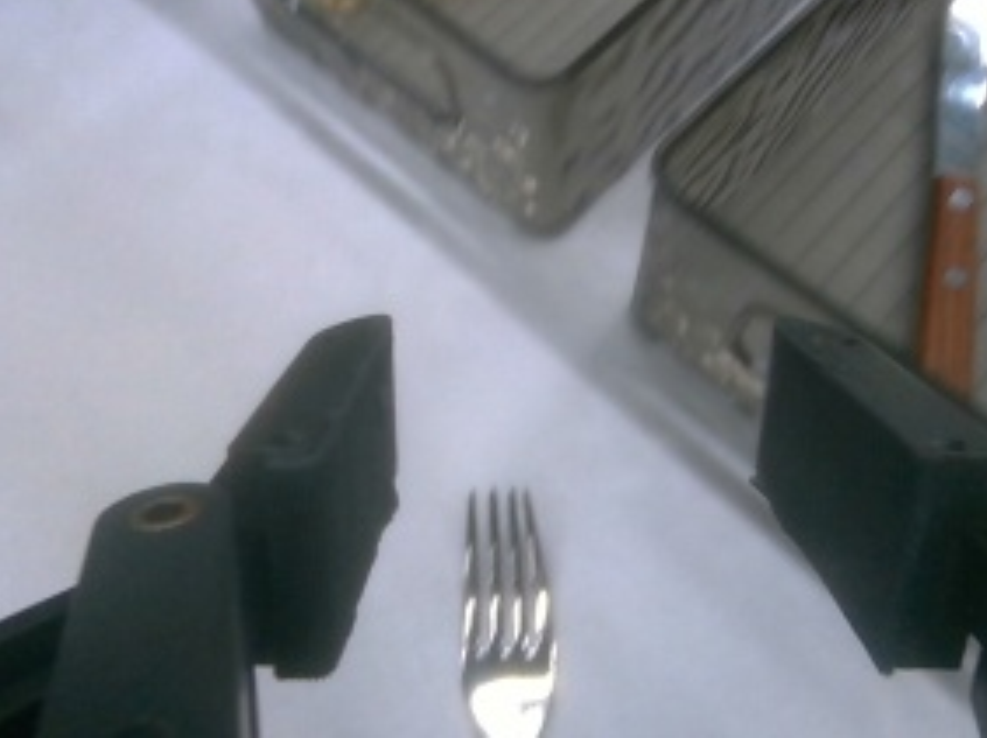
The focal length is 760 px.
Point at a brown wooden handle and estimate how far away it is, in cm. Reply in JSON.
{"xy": [950, 267], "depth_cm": 22.5}
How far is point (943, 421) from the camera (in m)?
0.073
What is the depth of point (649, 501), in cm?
21.2
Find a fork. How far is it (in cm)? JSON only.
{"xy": [509, 645], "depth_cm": 20.0}
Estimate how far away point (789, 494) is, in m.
0.090
